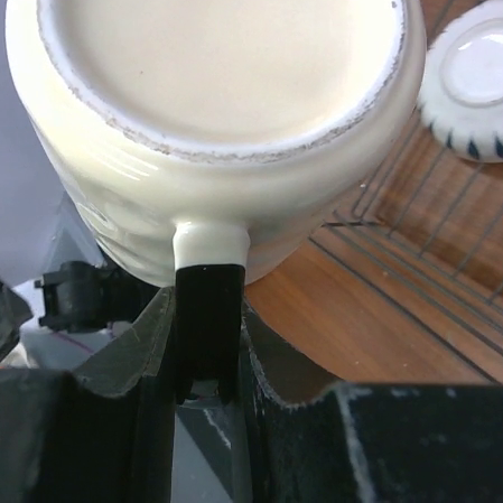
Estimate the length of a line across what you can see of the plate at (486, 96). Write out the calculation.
Physical span ≈ 10.6 cm
Edge pixels: (486, 1), (486, 161)
Span in pixels = 161 - 1 = 160 px
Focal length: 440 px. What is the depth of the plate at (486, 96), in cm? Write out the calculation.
Depth = focal length · physical span / span in pixels = 440 · 10.6 / 160 = 29.1 cm
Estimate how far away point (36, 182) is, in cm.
77.5
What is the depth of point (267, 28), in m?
0.089
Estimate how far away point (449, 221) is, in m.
0.363
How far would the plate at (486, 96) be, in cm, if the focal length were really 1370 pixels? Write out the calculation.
Depth = focal length · physical span / span in pixels = 1370 · 10.6 / 160 = 90.8 cm
